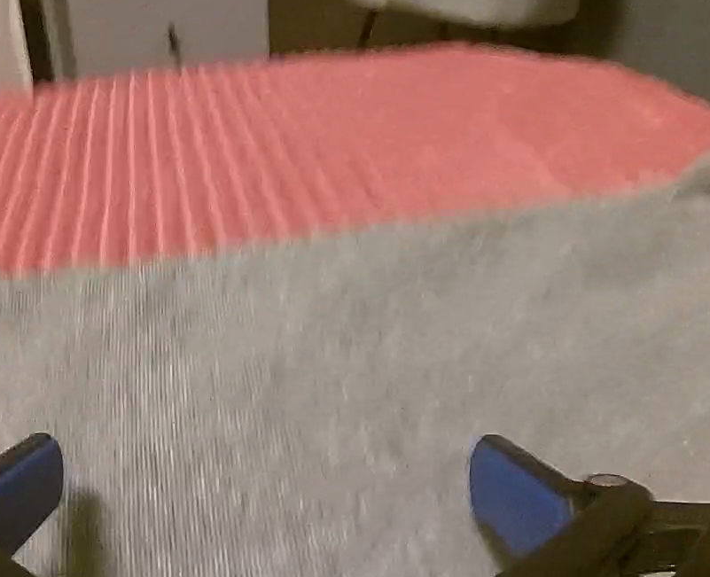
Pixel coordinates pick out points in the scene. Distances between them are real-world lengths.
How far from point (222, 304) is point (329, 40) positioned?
1403 millimetres

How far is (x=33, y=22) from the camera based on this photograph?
1319mm

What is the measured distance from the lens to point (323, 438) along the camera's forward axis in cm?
17.2

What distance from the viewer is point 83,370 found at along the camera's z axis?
178 mm

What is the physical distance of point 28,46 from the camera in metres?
1.34

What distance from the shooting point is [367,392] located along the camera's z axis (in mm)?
185

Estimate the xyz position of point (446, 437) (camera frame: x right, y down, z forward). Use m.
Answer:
(0.025, 0.039, 0.174)

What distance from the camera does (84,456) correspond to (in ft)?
0.51

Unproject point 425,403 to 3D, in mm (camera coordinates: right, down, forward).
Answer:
(20, 32, 183)

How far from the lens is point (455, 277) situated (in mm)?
219

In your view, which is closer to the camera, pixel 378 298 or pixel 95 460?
pixel 95 460

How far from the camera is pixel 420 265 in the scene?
0.22 meters

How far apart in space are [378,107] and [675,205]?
0.532ft

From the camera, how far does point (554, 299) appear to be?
21.6 cm

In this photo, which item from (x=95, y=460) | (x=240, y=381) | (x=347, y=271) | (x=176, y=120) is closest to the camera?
(x=95, y=460)

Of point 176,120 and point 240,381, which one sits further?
point 176,120

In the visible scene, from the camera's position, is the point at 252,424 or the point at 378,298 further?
the point at 378,298

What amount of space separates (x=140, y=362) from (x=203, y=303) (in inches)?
1.19

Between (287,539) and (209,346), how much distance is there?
0.220 feet

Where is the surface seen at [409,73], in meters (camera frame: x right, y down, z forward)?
(0.035, -0.130, 0.389)

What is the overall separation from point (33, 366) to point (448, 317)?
0.13m

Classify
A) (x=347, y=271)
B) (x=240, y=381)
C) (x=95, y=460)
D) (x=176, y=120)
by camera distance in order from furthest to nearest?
1. (x=176, y=120)
2. (x=347, y=271)
3. (x=240, y=381)
4. (x=95, y=460)
